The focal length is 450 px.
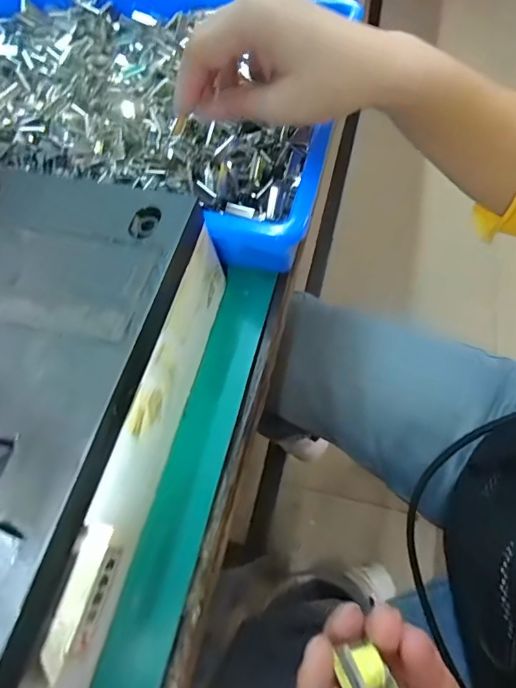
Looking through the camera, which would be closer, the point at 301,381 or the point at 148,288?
the point at 148,288

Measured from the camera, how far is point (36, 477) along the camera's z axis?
18.3 cm

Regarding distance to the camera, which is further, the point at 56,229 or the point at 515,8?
the point at 515,8

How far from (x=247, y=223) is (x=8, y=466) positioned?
0.157 m

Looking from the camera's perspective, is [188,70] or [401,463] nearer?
[188,70]

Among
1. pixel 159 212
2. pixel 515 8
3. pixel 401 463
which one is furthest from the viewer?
pixel 515 8

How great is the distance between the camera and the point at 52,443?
0.187 meters

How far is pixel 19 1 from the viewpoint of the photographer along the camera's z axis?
0.390m

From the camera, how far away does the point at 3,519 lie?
0.582 feet

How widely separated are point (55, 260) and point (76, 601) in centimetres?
14.7

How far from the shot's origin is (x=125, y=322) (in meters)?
0.202

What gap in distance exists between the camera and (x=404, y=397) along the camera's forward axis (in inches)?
17.36

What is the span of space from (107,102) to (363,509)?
84.7 centimetres

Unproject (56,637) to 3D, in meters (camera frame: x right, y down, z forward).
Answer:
(-0.078, 0.114, 0.210)

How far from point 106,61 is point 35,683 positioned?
1.299 ft

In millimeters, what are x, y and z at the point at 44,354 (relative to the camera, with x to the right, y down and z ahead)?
(-88, 2, 202)

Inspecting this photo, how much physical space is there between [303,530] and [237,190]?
77.4 cm

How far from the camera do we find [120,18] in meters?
0.371

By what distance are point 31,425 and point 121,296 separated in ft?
0.199

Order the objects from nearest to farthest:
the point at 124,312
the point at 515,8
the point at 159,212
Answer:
the point at 124,312, the point at 159,212, the point at 515,8

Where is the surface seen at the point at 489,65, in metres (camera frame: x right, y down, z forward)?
(0.962, -1.160, 1.628)

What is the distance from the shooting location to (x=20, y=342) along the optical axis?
8.07 inches

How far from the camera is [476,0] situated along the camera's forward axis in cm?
153.1
